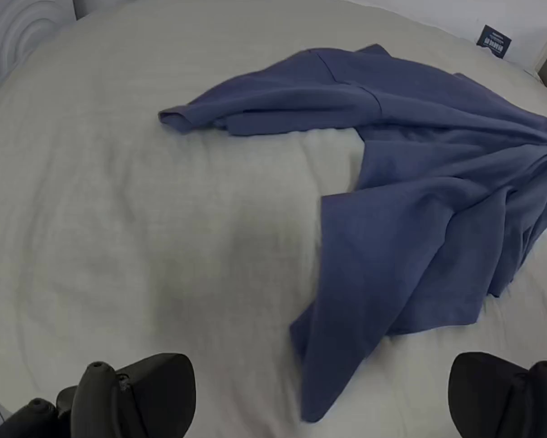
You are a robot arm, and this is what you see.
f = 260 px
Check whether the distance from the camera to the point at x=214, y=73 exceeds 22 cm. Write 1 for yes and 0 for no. 1
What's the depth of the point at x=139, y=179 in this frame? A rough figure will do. around 19 cm
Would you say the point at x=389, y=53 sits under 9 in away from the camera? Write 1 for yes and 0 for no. 0
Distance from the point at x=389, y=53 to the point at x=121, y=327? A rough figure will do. around 51 cm
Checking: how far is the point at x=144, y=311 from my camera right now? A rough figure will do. around 15 cm
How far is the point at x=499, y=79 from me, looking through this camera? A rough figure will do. around 43 cm
